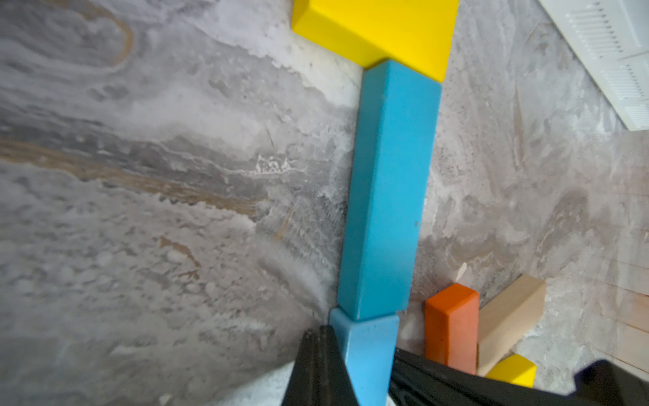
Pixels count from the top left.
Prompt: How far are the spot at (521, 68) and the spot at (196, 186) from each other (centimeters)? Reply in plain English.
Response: The distance separating the spot at (521, 68) and the spot at (196, 186) is roughly 18.9 centimeters.

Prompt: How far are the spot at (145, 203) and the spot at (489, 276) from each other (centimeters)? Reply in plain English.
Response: The distance separating the spot at (145, 203) and the spot at (489, 276) is roughly 20.0 centimeters.

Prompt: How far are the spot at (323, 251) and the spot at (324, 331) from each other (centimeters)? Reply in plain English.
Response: The distance separating the spot at (323, 251) and the spot at (324, 331) is roughly 2.9 centimeters.

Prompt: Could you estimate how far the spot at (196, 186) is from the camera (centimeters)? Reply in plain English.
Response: In camera coordinates, the spot at (196, 186) has a depth of 6.8 centimeters.

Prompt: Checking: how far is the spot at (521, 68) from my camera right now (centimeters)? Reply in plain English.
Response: The z-distance from the camera to the spot at (521, 68) is 13.7 centimeters.

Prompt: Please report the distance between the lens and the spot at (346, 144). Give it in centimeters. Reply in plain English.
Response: The range from the camera to the spot at (346, 144) is 9.0 centimeters.

